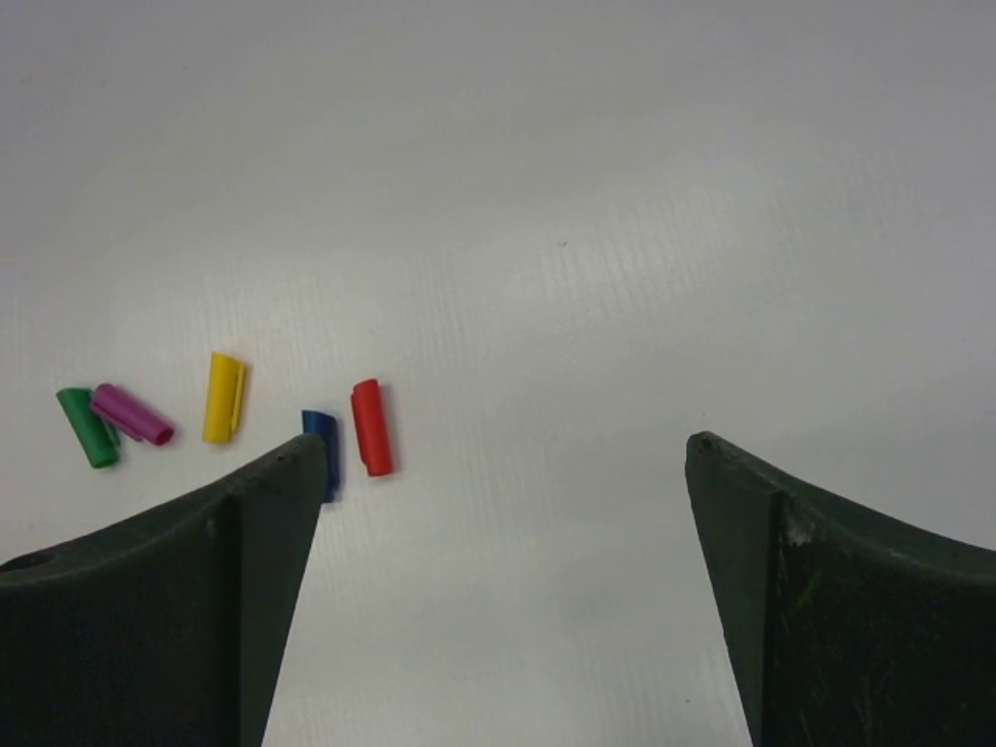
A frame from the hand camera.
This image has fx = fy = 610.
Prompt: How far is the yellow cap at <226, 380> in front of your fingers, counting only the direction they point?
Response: 9.4 cm

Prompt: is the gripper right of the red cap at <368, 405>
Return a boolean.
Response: True

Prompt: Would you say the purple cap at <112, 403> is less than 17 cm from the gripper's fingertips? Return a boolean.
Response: False

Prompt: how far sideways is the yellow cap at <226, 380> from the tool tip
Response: Left 12.8 cm

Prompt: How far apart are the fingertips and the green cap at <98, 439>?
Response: 23.3 cm

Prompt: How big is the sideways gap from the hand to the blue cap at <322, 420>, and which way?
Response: Left 8.1 cm

